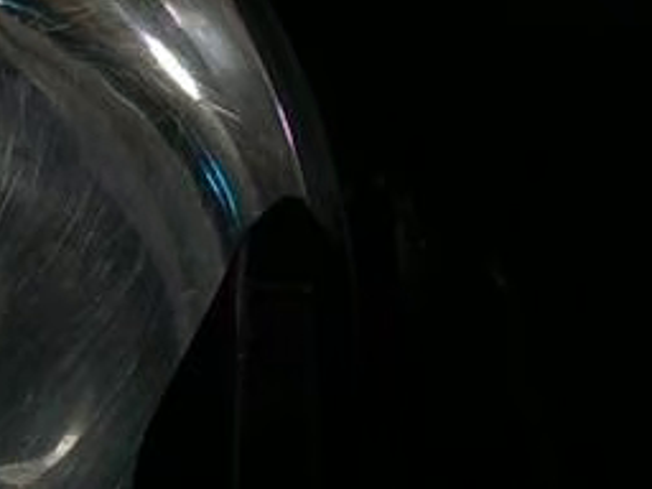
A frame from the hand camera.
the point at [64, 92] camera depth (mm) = 146
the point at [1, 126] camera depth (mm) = 151
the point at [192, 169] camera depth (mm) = 136
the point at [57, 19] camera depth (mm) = 142
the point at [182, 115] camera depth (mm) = 136
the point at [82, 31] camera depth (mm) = 141
